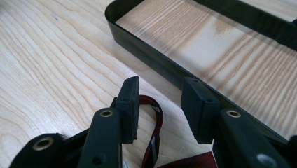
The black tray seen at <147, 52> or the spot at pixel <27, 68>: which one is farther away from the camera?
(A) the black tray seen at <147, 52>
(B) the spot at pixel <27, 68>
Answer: (B)
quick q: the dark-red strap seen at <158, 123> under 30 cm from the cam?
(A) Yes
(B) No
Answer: (A)
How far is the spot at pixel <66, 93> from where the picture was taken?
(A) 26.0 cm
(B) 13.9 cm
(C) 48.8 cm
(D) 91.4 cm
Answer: (B)
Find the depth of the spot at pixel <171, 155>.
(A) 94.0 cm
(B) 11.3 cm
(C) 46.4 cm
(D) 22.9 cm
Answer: (B)
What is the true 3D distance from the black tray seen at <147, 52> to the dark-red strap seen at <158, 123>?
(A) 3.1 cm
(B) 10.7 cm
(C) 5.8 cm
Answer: (C)
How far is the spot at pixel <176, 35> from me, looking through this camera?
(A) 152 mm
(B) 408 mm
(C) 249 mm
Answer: (A)
